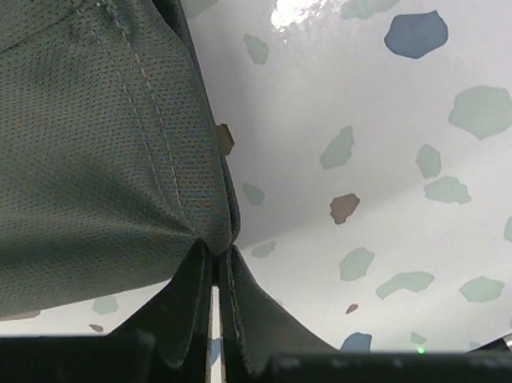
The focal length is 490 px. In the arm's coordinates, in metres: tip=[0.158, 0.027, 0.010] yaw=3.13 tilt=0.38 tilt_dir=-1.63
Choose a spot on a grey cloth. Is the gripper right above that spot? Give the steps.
Grey cloth: pixel (19, 160)
Going straight down, the gripper lands at: (216, 247)
Gap right in the picture ~ -0.053 m
Gap up in the picture ~ 0.033 m
Picture right, in the arm's axes = (cos(yaw), sin(yaw)) = (cos(3.13), sin(3.13)) = (-1.000, 0.012)
Picture up, in the arm's axes = (-sin(yaw), cos(yaw)) = (-0.012, -1.000)
Move = gap right * picture right + gap up * picture up = -0.053 * (-1.000, 0.012) + 0.033 * (-0.012, -1.000) = (0.053, -0.034) m
Target = tip + move = (0.158, 0.027) + (0.053, -0.034) = (0.211, -0.007) m
Distance to move = sqrt(0.053**2 + (-0.034)**2) = 0.063 m
Lined up (within 0.02 m)? 0.063 >= 0.02, so no
